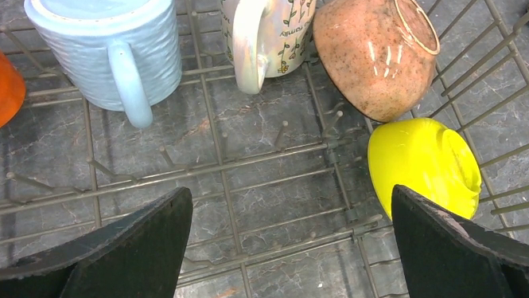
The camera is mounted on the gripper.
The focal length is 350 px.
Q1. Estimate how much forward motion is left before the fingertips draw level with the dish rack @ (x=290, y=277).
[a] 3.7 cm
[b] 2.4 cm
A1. [a] 3.7 cm

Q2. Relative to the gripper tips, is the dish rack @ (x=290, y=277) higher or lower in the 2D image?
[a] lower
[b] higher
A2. [a] lower

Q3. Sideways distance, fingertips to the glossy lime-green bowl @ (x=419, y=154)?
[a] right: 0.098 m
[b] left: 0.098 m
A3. [a] right: 0.098 m

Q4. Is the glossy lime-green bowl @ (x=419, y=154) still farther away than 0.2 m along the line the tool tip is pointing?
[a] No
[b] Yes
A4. [a] No

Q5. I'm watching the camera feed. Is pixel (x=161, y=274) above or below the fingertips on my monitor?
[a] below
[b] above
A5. [a] below

